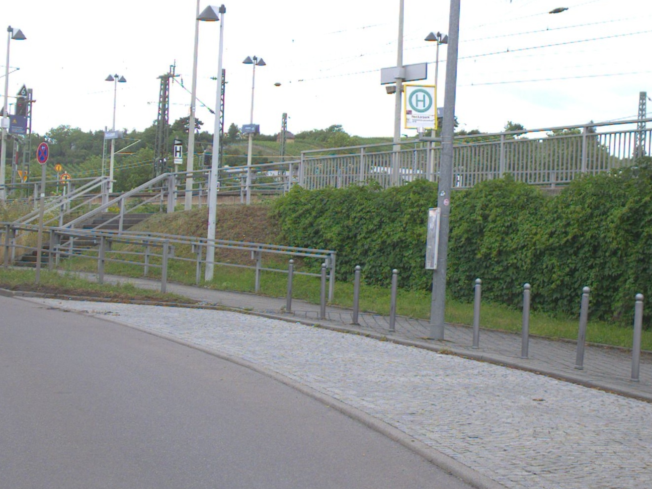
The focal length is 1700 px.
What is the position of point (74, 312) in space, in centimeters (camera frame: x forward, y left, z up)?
(2771, 411, -110)

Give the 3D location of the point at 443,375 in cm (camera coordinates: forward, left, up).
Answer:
(1760, -121, -134)

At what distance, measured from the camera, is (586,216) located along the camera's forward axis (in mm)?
31706

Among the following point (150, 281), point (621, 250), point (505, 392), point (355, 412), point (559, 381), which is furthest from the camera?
point (150, 281)

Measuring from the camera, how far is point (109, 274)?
1494 inches

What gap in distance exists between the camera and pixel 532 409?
1447 cm

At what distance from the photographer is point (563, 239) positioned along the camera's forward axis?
106 ft

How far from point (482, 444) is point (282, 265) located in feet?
84.3

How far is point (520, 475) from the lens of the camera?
10540 mm

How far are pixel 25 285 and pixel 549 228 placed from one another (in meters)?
10.1

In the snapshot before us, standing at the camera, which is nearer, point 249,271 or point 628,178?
point 628,178

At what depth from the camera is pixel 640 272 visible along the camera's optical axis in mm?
30883

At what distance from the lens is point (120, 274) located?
38.4 metres

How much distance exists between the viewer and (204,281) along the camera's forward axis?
36.9 meters

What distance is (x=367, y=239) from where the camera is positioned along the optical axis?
37.5 meters

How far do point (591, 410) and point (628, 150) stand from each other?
59.0 feet

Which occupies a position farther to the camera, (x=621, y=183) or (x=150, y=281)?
(x=150, y=281)

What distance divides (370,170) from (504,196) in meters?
5.43

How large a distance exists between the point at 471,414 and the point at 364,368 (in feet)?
13.4

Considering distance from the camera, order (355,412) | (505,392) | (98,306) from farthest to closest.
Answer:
1. (98,306)
2. (505,392)
3. (355,412)

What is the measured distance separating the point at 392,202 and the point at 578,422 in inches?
915

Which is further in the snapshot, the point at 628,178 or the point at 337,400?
the point at 628,178

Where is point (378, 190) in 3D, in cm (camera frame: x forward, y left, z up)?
(3764, -116, 119)
